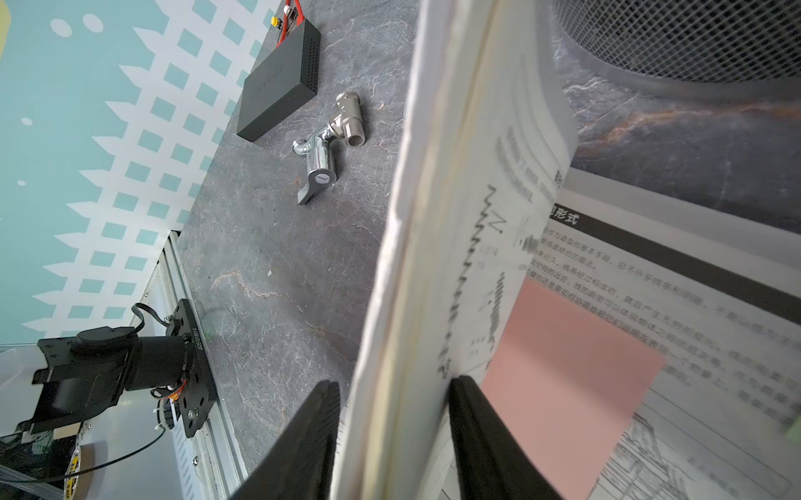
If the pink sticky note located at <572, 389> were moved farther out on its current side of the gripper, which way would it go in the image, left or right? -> right
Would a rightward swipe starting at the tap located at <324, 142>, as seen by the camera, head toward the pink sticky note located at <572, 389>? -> yes
